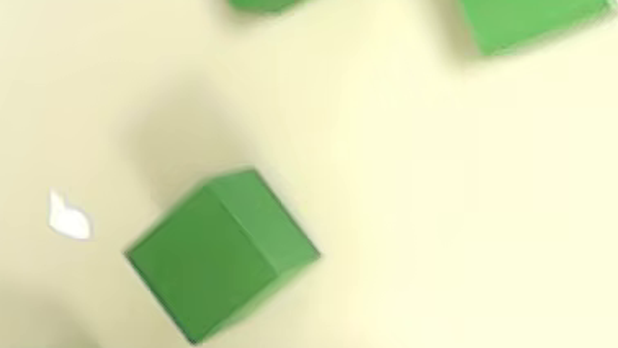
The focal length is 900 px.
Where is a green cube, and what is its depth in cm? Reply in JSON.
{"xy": [228, 245], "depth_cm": 14.9}
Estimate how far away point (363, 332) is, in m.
0.169
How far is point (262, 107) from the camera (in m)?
0.166
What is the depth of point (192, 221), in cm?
15.1
